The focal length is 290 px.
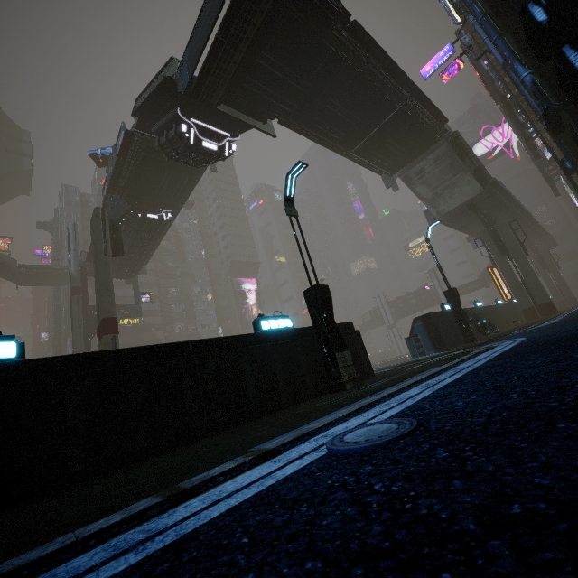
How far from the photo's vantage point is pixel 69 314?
4969 cm

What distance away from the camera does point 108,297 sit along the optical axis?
17906 mm

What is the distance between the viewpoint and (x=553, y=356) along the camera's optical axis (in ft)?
11.8

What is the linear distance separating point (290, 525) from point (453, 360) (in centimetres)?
718

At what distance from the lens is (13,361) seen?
14.6 feet

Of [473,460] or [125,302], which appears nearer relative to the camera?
[473,460]

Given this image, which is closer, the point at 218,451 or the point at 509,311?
the point at 218,451

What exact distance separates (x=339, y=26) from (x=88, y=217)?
211 ft

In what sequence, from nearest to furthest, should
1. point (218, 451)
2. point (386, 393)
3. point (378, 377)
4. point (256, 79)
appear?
1. point (218, 451)
2. point (386, 393)
3. point (378, 377)
4. point (256, 79)

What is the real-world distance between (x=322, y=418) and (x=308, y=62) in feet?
51.3

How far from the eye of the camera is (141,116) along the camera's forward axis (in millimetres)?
17250

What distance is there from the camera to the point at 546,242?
4972cm

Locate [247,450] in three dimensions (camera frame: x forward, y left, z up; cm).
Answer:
(324, 47, -181)

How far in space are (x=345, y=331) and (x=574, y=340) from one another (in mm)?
5799

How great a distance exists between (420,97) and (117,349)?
21658 millimetres

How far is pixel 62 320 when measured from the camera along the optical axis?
5350 centimetres

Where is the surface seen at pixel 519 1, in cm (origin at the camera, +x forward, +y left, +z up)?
(714, -570, 710)

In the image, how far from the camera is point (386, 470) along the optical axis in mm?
1530

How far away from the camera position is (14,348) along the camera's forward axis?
14.7 feet

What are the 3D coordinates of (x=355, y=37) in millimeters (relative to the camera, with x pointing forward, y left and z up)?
(13734, -3155, 11953)

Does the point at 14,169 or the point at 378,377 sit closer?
the point at 378,377

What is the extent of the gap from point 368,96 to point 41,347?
9524 cm

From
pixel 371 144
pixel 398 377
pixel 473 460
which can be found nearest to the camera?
pixel 473 460
